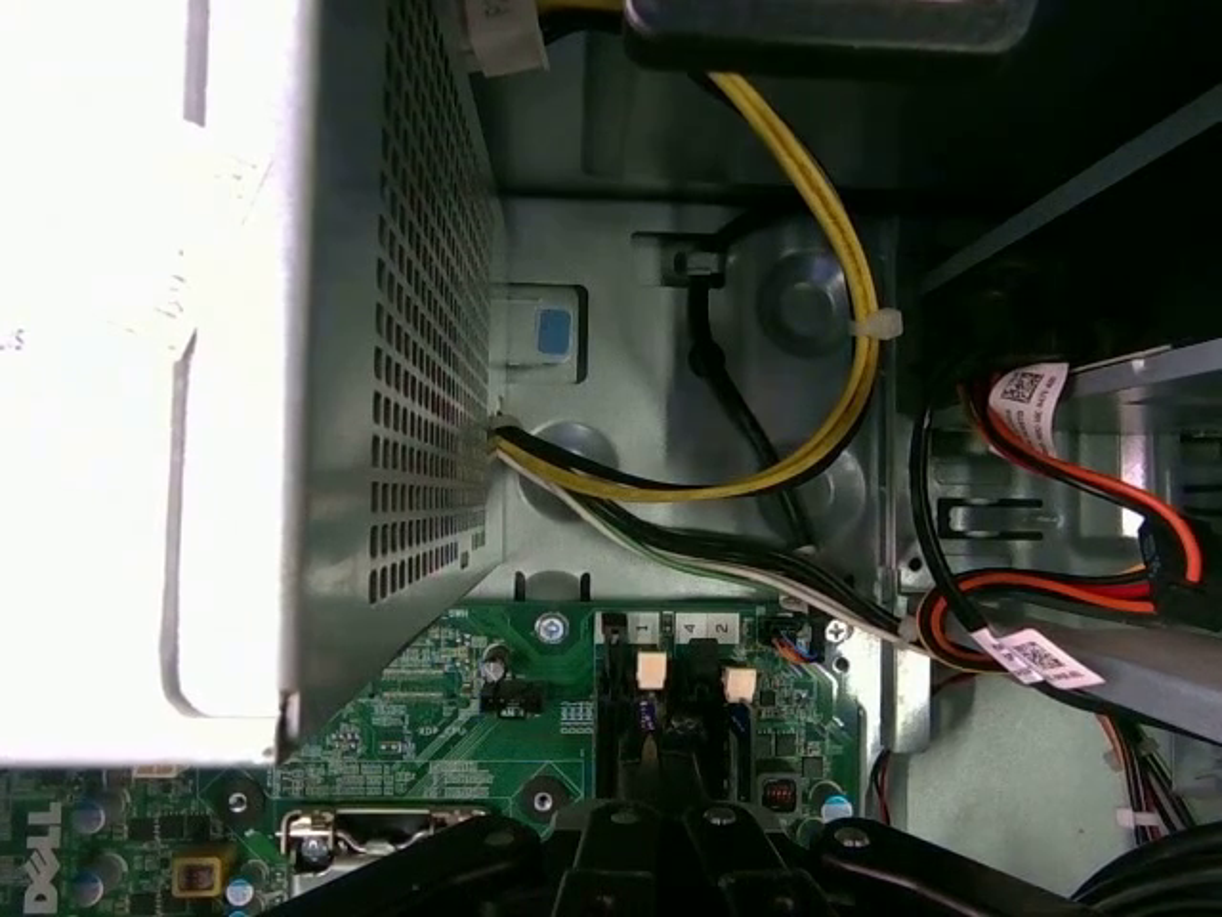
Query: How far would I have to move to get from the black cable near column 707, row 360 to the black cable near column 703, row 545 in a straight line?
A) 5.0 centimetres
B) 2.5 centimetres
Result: A) 5.0 centimetres
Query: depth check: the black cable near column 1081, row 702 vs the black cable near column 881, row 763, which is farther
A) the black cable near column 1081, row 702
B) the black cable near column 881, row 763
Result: B) the black cable near column 881, row 763
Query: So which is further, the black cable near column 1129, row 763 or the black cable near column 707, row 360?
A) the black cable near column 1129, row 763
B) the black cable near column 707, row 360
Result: B) the black cable near column 707, row 360
